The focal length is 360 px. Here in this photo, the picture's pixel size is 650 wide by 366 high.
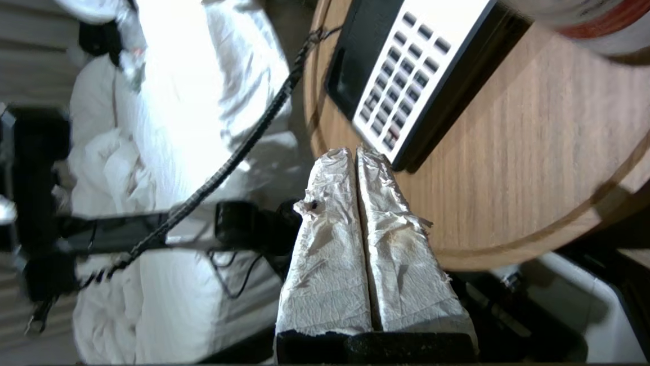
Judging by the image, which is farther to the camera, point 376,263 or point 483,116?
point 483,116

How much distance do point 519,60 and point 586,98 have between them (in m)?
0.061

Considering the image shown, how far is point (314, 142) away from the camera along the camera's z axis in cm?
52.5

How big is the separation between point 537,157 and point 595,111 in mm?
51

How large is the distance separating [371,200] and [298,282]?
0.108 feet

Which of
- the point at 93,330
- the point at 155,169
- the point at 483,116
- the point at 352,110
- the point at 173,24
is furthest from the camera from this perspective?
the point at 93,330

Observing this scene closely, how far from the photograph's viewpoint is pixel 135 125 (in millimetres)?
1423

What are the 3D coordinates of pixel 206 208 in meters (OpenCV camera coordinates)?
(-0.202, 0.043, 0.616)

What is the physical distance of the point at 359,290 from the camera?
76mm

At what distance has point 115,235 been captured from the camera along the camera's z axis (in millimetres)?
592

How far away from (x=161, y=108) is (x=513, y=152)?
112.1 centimetres

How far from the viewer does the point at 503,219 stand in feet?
1.018

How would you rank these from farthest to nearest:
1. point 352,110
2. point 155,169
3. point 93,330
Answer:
point 93,330 > point 155,169 > point 352,110

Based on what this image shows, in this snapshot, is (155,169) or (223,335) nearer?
(223,335)

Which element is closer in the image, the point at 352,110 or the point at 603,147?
the point at 603,147

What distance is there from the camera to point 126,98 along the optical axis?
1501 mm

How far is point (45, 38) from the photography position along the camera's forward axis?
165.5 cm

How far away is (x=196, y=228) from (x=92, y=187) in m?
1.199

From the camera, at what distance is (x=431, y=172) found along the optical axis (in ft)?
1.217

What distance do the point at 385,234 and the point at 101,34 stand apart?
1.594m

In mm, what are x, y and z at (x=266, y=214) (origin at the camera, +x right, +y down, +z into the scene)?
(-110, 59, 679)

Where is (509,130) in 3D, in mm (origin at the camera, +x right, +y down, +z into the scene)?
(156, -44, 306)

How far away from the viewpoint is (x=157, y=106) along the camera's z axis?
1.192 metres
